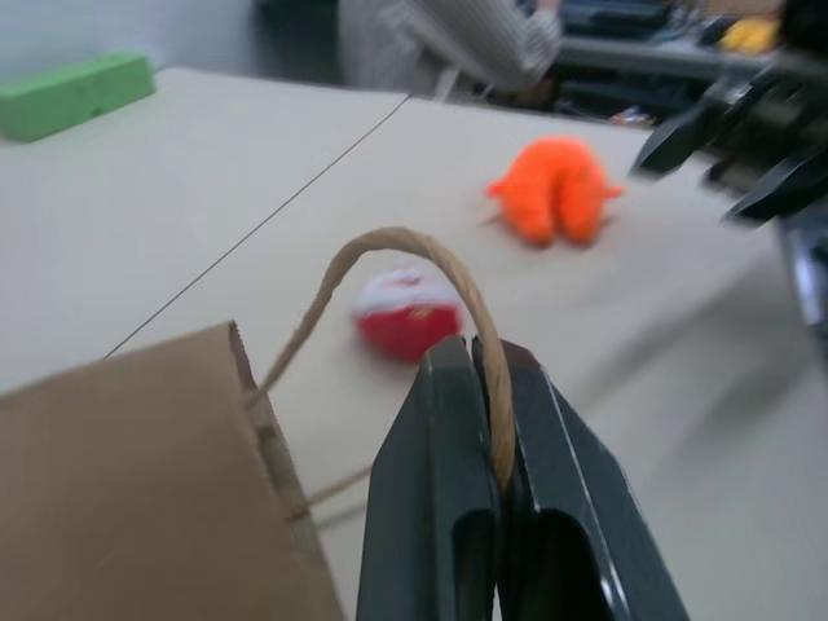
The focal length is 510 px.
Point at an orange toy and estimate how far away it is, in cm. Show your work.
Location: (556, 186)
Edge pixels: (518, 155), (597, 233)
Span in the image = sqrt((597 - 518)^2 + (233 - 155)^2) = 111 px
Physical span ≈ 9.1 cm
Distance = focal length * physical span / span in the image = 510 * 9.1 / 111 = 41.8 cm
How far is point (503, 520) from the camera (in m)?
0.060
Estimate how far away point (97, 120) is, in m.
0.675
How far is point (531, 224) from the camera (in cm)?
39.4
